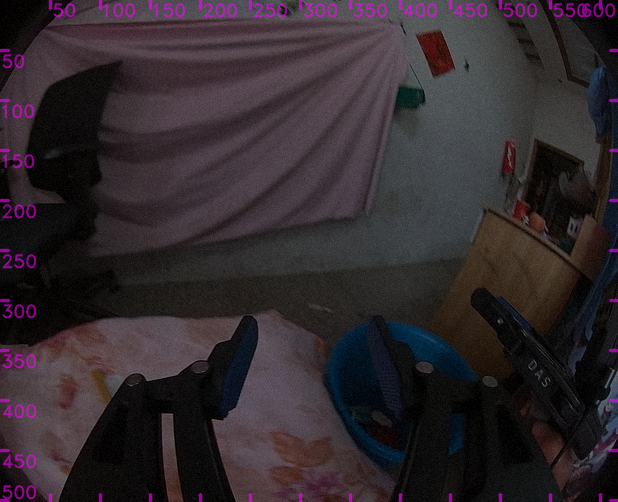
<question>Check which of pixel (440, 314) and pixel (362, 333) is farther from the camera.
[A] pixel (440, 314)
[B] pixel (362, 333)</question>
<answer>A</answer>
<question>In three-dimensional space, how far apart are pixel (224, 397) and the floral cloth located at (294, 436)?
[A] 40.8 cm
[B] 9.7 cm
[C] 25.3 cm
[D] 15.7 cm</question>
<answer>D</answer>
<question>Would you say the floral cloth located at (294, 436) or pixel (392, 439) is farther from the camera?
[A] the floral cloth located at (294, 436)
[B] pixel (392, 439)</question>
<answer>B</answer>
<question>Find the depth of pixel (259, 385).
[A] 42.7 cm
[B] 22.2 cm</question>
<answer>B</answer>
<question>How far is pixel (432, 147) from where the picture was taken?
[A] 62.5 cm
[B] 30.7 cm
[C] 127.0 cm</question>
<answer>C</answer>
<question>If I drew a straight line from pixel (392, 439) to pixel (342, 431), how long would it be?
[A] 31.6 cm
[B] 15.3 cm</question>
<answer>A</answer>
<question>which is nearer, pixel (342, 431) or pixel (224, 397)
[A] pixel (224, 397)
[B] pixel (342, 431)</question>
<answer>A</answer>
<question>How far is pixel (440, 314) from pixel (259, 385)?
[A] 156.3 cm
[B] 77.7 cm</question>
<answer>B</answer>
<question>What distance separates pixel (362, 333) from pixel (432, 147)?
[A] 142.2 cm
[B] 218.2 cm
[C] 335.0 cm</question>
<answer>A</answer>
